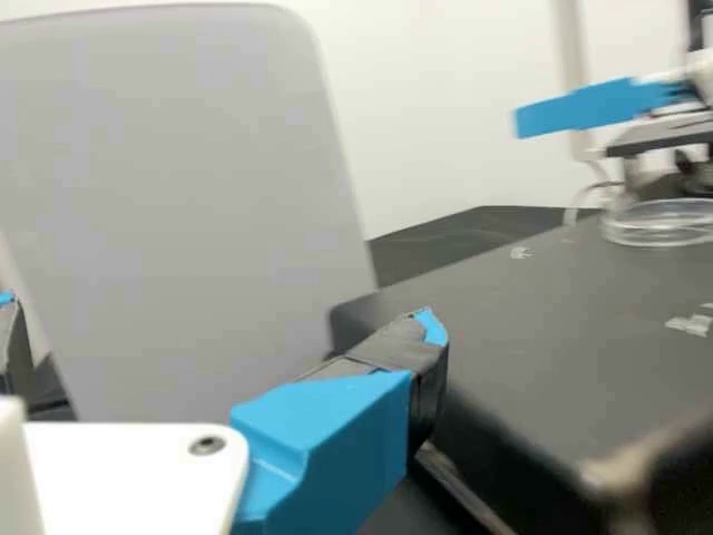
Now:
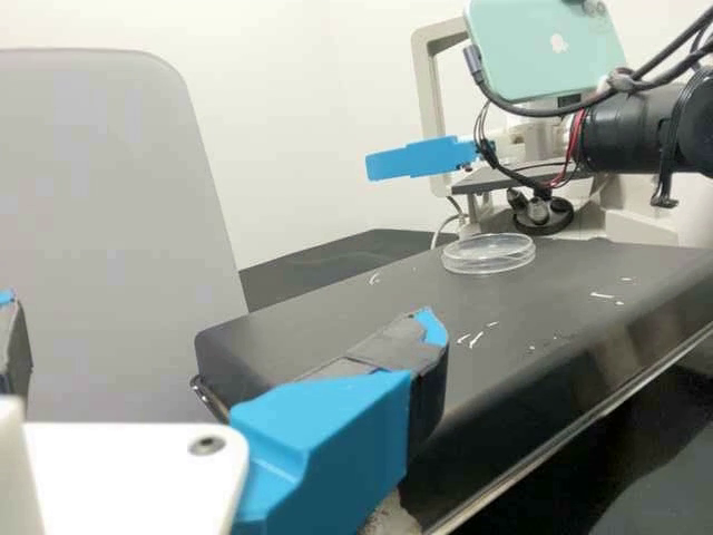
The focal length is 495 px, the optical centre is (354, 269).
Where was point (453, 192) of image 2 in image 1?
[608, 153]
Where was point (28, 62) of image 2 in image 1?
[164, 19]
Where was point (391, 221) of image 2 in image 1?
[504, 197]
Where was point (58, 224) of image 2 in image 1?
[193, 190]
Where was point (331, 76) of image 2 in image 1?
[442, 42]
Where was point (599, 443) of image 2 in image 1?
out of view
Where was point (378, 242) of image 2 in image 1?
[490, 219]
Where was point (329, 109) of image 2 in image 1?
[439, 78]
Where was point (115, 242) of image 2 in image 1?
[246, 210]
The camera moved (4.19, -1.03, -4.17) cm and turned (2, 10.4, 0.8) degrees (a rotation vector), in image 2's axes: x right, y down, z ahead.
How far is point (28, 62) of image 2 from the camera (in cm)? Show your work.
Same point in image 1: (164, 19)
Lens distortion: too large to triangulate
Depth by eye ~ 38.3 cm
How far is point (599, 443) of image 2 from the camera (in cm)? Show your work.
Same point in image 1: out of view, so can't triangulate
Depth by eye ~ 37.2 cm
